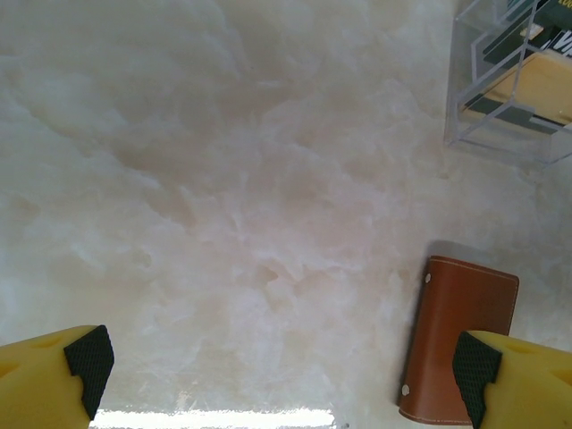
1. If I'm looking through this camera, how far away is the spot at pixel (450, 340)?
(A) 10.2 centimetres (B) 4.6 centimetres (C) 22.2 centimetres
C
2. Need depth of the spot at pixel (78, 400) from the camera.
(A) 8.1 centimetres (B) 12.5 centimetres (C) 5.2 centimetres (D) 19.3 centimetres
A
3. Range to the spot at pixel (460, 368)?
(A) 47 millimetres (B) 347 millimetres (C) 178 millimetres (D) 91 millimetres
D
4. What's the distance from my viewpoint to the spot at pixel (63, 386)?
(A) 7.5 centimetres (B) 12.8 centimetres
A
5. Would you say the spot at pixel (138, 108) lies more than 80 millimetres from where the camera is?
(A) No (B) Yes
B
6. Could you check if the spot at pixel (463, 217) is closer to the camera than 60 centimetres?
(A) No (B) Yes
B
